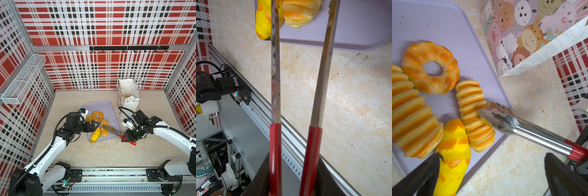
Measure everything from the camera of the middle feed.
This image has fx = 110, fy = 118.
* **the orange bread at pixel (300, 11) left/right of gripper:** right
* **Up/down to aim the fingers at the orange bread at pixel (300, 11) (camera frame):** up
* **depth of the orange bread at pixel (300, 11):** 152mm
